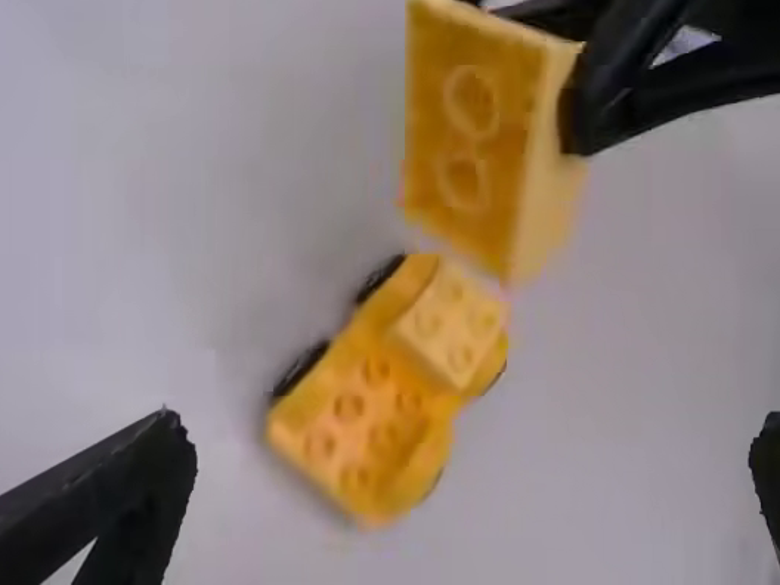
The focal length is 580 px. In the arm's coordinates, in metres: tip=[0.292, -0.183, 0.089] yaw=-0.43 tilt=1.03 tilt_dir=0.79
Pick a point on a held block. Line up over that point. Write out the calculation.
Held block: pixel (473, 135)
Spot straight below the gripper: (283, 492)
Error right in the picture ≈ -0.008 m, after correcting for the viewing angle (in raw pixels, the point is right of the landing spot)
Error up in the picture ≈ 0.049 m
Picture right, in the arm's axes = (cos(yaw), sin(yaw)) = (cos(-0.43), sin(-0.43)) = (0.909, -0.417)
Picture up, in the arm's axes = (-sin(yaw), cos(yaw)) = (0.417, 0.909)
Move = error right × picture right + error up × picture up = -0.008 × (0.909, -0.417) + 0.049 × (0.417, 0.909) = (0.013, 0.048) m
New position = tip + move = (0.292, -0.183) + (0.013, 0.048) = (0.305, -0.135) m
Length of the move = √(0.013² + 0.048²) = 0.050 m
Lined up already (within 0.02 m)? 0.050 ≥ 0.02, so no
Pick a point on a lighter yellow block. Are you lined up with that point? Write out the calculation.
Lighter yellow block: pixel (452, 325)
Spot straight below the gripper: (283, 492)
Error right in the picture ≈ 0.043 m
Error up in the picture ≈ 0.054 m
Picture right, in the arm's axes = (cos(yaw), sin(yaw)) = (cos(-0.43), sin(-0.43)) = (0.909, -0.417)
Picture up, in the arm's axes = (-sin(yaw), cos(yaw)) = (0.417, 0.909)
Move = error right × picture right + error up × picture up = 0.043 × (0.909, -0.417) + 0.054 × (0.417, 0.909) = (0.062, 0.031) m
New position = tip + move = (0.292, -0.183) + (0.062, 0.031) = (0.354, -0.152) m
Length of the move = √(0.062² + 0.031²) = 0.069 m
Lined up (within 0.02 m)? 0.069 ≥ 0.02, so no
